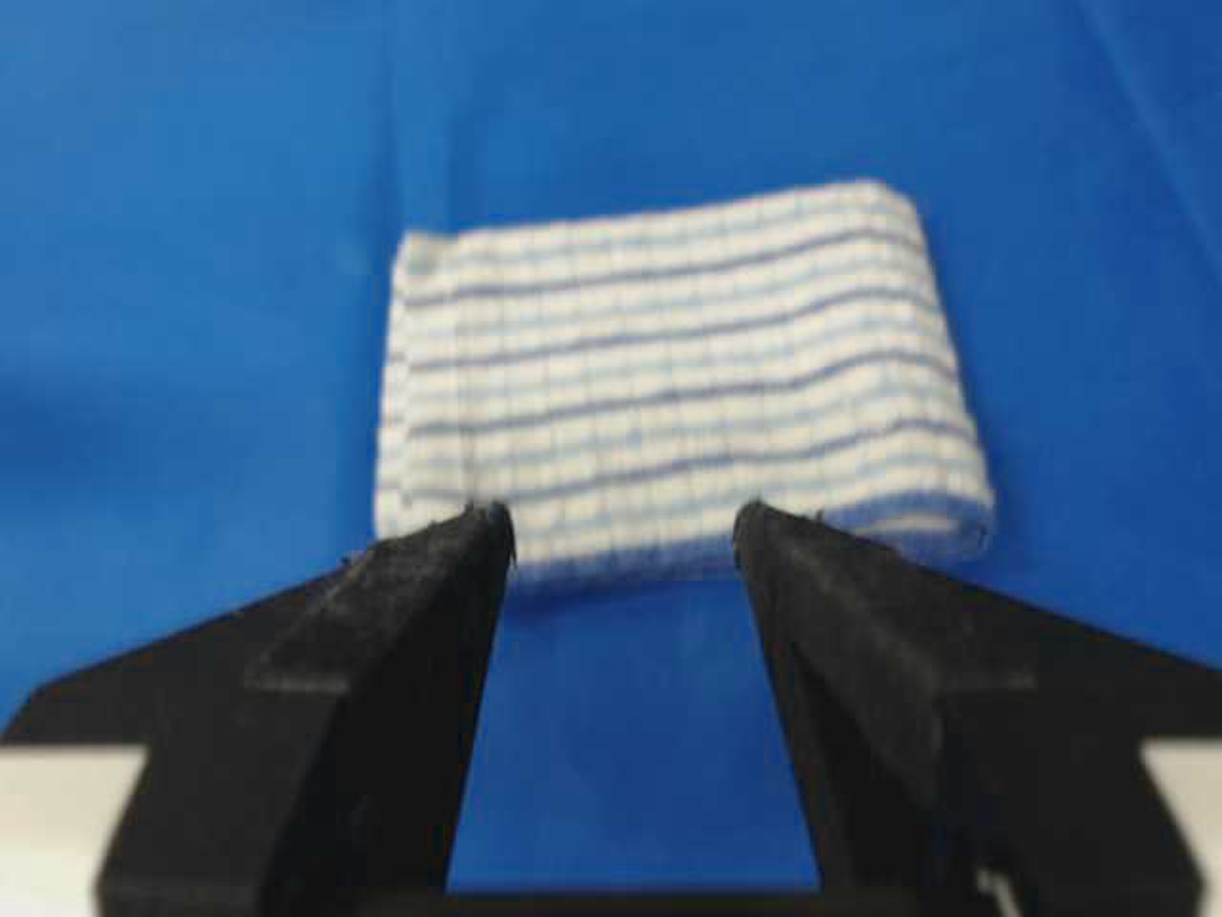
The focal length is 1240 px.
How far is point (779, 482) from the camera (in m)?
0.373
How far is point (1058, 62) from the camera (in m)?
0.483
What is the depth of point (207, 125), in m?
0.511
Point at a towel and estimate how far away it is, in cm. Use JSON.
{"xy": [621, 377], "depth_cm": 40.4}
